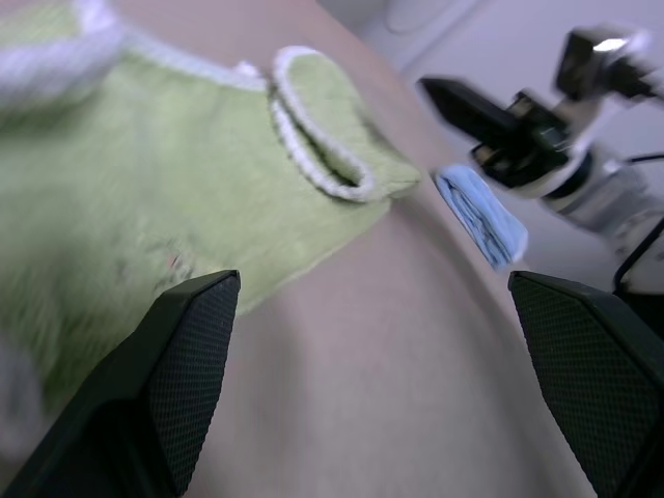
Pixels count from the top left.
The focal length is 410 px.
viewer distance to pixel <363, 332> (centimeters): 22
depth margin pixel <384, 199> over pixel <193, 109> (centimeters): 11
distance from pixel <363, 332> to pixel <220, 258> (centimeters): 9
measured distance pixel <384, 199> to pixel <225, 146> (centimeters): 15
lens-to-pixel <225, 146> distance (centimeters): 21
